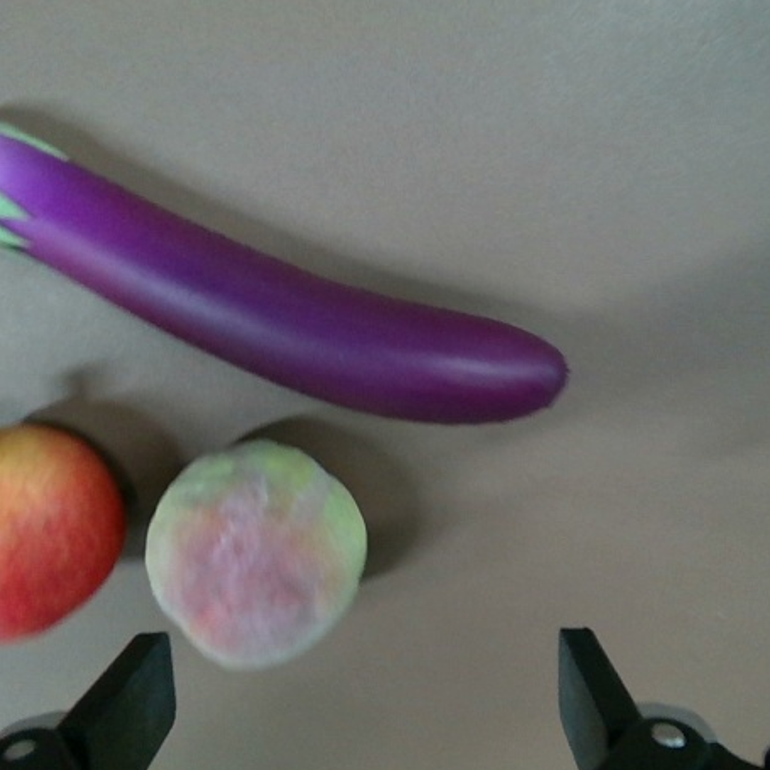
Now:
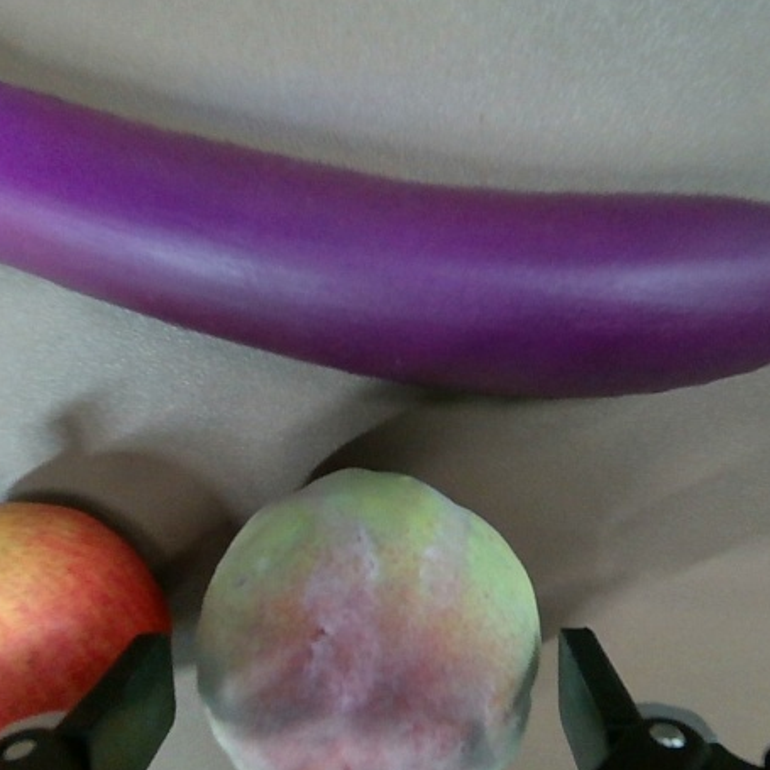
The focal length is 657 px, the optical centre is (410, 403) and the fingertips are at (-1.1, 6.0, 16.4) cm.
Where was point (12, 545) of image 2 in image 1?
[38, 454]
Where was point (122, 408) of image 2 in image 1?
[118, 375]
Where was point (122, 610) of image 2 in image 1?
[101, 506]
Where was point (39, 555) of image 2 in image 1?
[55, 463]
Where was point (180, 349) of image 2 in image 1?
[165, 343]
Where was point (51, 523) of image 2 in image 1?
[62, 444]
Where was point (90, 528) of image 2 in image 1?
[86, 451]
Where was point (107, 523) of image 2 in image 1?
[95, 449]
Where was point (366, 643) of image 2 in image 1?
[252, 541]
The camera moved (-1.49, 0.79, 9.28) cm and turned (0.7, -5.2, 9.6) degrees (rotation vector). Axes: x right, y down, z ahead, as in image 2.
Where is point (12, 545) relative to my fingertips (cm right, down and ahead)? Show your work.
In image 1: (38, 454)
Lens distortion: small
Without the rotation = (38, 454) rotated by (-0.7, 5.2, -9.6) degrees = (126, 513)
Parallax in x = 126 - 12 = 114 px
Pixels from centre = 126 - 410 = -284 px
Depth = (focal length × move right - pixels from centre × move ahead) / parallax = (657 × (-1.49) - (-284) × 9.28) / 114 = (-978.93 - (-2635.52)) / 114 = 1656.59 / 114 = 14.5 cm
Right of the camera = (x - centre x) × depth / focal length = (12 - 410) × 14.5 / 657 = -8.8 cm
Down from the camera = (y - centre y) × depth / focal length = (545 - 403) × 14.5 / 657 = 3.1 cm
Offset = (right, down, depth) - fingertips = (-8.8, 3.1, 14.5) - (-1.1, 6.0, 16.4) = (-7.7, -2.9, -1.9) cm
Between the fingers? no
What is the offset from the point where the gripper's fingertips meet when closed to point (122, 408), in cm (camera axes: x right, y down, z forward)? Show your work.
In image 1: (118, 375)
Lens distortion: small
Without the rotation = (118, 375) rotated by (-0.7, 5.2, -9.6) degrees = (187, 426)
Parallax in x = 187 - 122 = 65 px
Pixels from centre = 187 - 410 = -223 px
Depth = (focal length × move right - pixels from centre × move ahead) / parallax = (657 × (-1.49) - (-223) × 9.28) / 65 = (-978.93 - (-2069.44)) / 65 = 1090.51 / 65 = 16.8 cm
Right of the camera = (x - centre x) × depth / focal length = (122 - 410) × 16.8 / 657 = -7.4 cm
Down from the camera = (y - centre y) × depth / focal length = (408 - 403) × 16.8 / 657 = 0.1 cm
Offset = (right, down, depth) - fingertips = (-7.4, 0.1, 16.8) - (-1.1, 6.0, 16.4) = (-6.3, -5.9, 0.4) cm
Between the fingers? no
